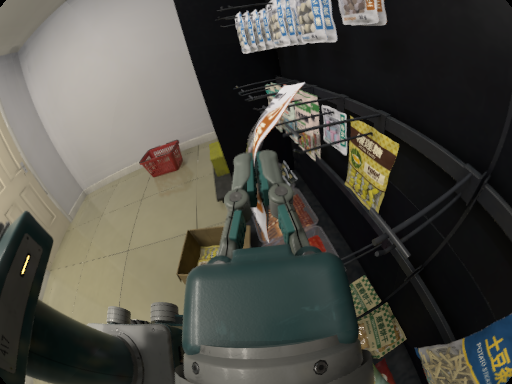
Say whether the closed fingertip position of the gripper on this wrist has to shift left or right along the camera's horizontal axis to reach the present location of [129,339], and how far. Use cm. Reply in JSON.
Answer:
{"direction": "left", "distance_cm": 32.3}

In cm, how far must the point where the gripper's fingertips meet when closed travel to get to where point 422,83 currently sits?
35.4

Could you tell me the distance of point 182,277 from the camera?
714 mm

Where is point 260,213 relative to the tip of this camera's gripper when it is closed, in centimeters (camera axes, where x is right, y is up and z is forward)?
(0.2, -2.7, 0.8)

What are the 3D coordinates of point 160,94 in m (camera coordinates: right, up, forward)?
(-1.051, 1.073, 1.720)

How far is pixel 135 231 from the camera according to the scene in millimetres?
1290

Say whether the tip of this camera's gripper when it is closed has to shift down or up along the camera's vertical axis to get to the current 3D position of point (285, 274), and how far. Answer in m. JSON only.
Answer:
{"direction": "down", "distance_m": 0.038}

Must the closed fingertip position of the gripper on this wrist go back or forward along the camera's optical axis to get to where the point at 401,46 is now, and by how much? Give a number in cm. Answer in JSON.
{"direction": "forward", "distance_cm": 8.3}

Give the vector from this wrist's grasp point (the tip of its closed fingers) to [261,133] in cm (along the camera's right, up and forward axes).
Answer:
(0.2, 2.0, -1.7)

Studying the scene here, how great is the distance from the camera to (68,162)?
1.739 meters

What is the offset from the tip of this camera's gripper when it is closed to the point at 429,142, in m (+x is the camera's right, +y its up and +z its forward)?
(0.292, 0.071, 0.098)

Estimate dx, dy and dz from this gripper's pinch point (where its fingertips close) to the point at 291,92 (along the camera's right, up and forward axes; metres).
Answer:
(0.022, 0.051, -0.010)

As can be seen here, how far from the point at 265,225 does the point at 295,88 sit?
91mm

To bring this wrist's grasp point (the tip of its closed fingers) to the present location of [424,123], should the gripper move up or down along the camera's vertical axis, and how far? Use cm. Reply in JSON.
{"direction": "up", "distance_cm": 11.5}

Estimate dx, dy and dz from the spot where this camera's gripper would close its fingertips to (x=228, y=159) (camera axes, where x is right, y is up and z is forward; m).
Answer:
(-0.159, 0.174, 0.956)

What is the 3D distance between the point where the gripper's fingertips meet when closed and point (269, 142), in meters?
0.992

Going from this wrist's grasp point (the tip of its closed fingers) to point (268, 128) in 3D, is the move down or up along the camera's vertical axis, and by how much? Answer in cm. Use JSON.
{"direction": "up", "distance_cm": 2.1}

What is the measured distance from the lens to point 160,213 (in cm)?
138.8
